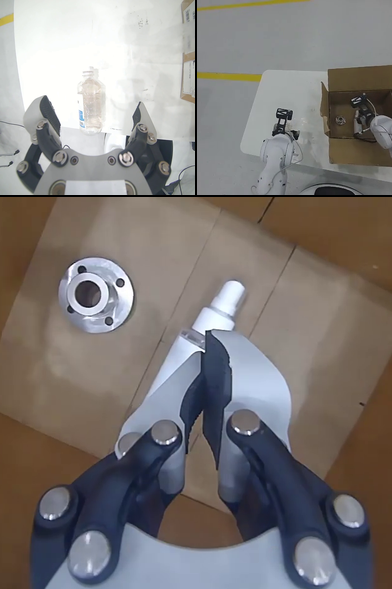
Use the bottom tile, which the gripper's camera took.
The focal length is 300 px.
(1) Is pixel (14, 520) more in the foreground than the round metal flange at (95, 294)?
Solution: yes
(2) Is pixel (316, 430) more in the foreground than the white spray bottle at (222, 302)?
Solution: no
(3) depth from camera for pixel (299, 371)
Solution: around 234 mm
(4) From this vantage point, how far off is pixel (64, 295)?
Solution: around 217 mm
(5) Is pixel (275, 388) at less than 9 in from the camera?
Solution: yes
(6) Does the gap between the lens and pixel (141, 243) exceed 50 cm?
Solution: no
